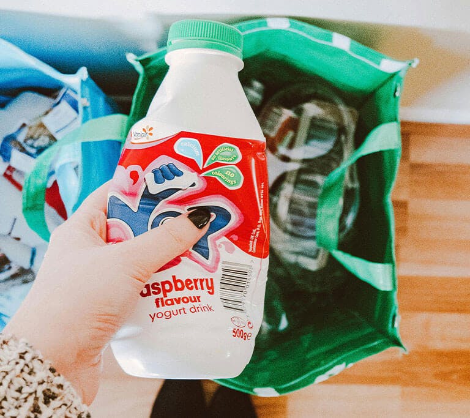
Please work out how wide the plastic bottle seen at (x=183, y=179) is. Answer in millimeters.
about 82 millimeters
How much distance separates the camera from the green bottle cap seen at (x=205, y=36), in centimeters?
about 31.7 centimeters
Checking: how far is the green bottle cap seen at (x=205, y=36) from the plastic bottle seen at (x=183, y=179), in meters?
about 0.074 meters
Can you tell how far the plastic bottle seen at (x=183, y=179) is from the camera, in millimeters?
about 319 millimeters
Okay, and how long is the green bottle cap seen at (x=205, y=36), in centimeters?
about 3.8 centimeters
